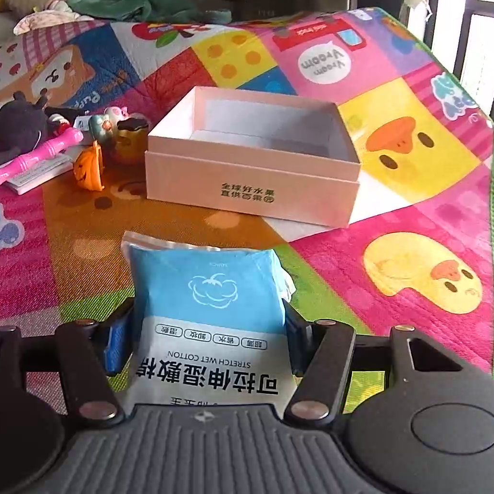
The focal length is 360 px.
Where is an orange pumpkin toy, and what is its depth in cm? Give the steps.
Location: (90, 172)
Edge pixels: (88, 145), (88, 190)
Apparent size = 190 - 145 = 45 px
Physical size ≈ 4.7 cm
Depth = focal length * physical size / apparent size = 360 * 4.7 / 45 = 37.6 cm
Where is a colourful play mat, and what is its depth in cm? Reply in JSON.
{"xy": [416, 203], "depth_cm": 38.2}
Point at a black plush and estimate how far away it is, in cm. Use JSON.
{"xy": [21, 126], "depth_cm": 41.7}
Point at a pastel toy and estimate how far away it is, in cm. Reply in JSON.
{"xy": [103, 126], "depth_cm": 43.2}
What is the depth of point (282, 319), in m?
0.113
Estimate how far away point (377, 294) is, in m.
0.259
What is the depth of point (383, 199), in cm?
38.3
